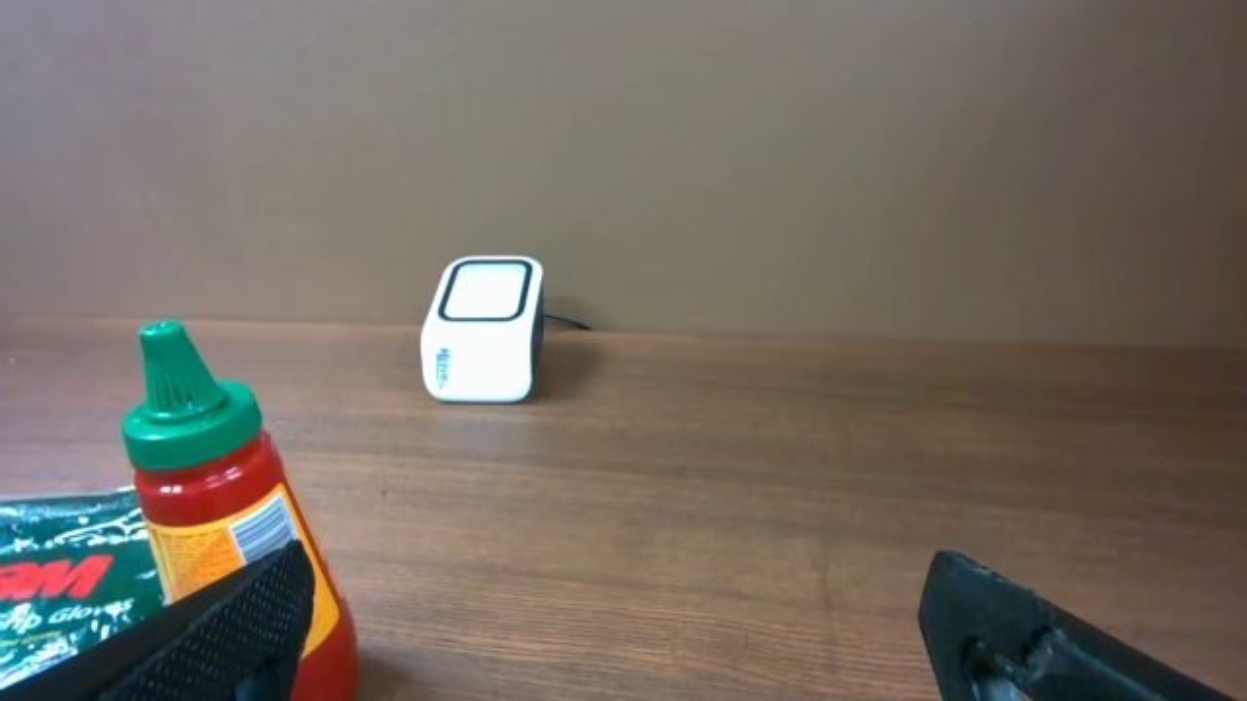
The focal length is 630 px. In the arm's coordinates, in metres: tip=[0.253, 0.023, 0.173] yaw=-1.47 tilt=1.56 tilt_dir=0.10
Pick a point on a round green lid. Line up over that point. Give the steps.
Round green lid: at (191, 425)
Where the gripper would land: below the image
Offset right in the image ≈ -0.141 m
Offset up in the image ≈ 0.103 m
Image right, in the arm's axes = (cos(yaw), sin(yaw)) = (cos(-1.47), sin(-1.47)) = (0.101, -0.995)
Image up, in the arm's axes = (-sin(yaw), cos(yaw)) = (0.995, 0.101)
Move = offset right × image right + offset up × image up = -0.141 × (0.101, -0.995) + 0.103 × (0.995, 0.101) = (0.088, 0.151) m
New position = tip + move = (0.253, 0.023) + (0.088, 0.151) = (0.341, 0.174) m
Distance to move = √(0.088² + 0.151²) = 0.175 m
Lined up already (within 0.02 m)? 0.175 ≥ 0.02, so no
